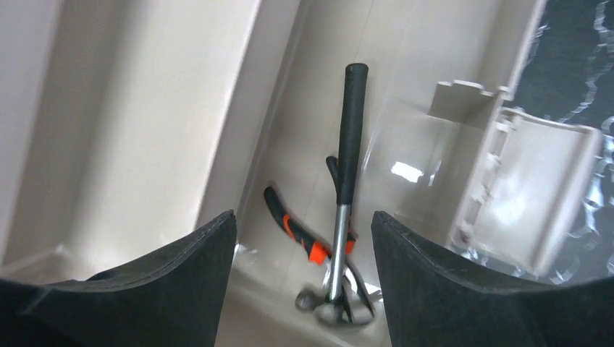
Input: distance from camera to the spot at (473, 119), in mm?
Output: Approximately 227 millimeters
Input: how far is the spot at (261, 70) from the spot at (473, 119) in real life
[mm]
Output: Approximately 156 millimeters
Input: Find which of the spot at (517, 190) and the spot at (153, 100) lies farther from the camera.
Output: The spot at (153, 100)
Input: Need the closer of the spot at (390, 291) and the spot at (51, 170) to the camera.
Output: The spot at (390, 291)
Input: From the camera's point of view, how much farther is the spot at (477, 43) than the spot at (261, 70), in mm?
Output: Approximately 83 millimeters
